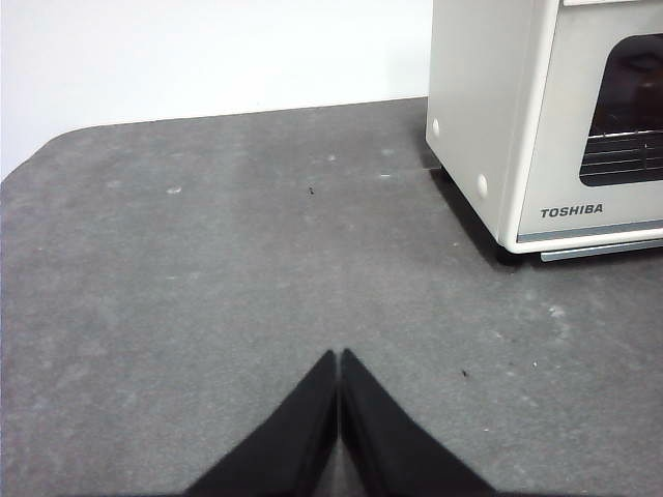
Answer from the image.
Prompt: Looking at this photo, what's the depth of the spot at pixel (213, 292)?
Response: approx. 346 millimetres

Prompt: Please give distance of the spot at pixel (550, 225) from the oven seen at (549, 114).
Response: approx. 79 millimetres

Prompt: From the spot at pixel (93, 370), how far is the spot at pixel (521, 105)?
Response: approx. 300 millimetres

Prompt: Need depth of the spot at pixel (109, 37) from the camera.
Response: approx. 626 millimetres

